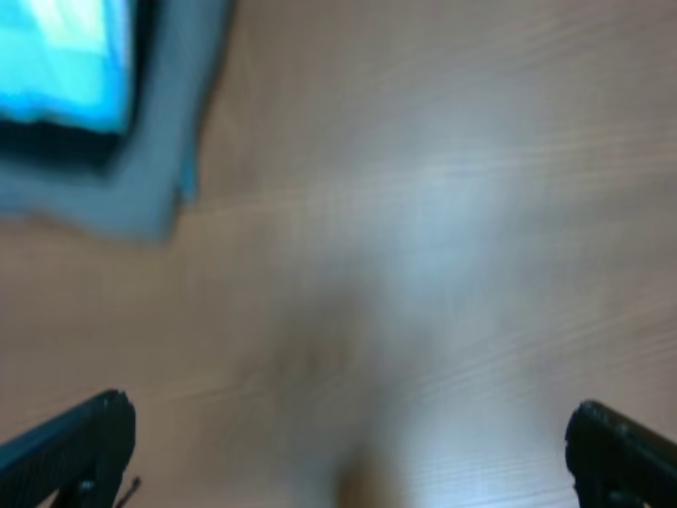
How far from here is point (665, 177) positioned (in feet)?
1.390

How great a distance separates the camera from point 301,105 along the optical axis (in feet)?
1.512

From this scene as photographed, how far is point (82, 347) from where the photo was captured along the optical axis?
1.521 feet

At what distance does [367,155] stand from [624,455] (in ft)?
1.309

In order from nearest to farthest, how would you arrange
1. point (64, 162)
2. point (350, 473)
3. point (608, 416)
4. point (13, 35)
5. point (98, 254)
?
point (608, 416), point (13, 35), point (64, 162), point (350, 473), point (98, 254)

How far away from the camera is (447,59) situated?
451 millimetres

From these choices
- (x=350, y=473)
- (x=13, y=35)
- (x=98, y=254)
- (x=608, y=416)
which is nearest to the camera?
(x=608, y=416)

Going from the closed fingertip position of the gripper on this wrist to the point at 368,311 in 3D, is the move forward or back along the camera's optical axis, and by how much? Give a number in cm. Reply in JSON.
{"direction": "forward", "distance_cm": 34.5}

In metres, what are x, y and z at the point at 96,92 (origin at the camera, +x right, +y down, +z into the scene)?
(-0.181, -0.121, 0.348)

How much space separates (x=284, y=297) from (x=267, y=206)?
0.091 m

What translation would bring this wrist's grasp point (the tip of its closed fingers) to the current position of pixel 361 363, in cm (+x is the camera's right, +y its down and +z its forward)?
(2.0, 7.0, 34.2)

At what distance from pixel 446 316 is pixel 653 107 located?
0.936 feet

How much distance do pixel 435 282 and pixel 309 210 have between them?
5.53 inches

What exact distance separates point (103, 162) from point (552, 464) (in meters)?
0.482

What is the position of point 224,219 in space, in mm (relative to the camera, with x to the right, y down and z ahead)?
(-112, -34, 459)

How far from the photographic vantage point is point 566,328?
422mm

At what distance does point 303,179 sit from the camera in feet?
1.493

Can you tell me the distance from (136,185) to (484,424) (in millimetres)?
383

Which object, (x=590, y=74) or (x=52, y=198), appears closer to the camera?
(x=52, y=198)

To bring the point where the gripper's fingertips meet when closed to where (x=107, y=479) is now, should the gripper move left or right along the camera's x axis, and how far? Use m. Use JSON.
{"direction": "left", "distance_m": 0.046}

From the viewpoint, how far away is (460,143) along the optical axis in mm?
444

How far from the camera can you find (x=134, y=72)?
1.255ft

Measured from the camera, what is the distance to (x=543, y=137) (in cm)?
43.7

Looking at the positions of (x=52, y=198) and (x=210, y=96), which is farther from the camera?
(x=210, y=96)

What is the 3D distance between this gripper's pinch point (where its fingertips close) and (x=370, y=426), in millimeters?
363

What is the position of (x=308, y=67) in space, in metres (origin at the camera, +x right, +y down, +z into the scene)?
(-0.030, -0.189, 0.463)

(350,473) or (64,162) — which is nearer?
(64,162)
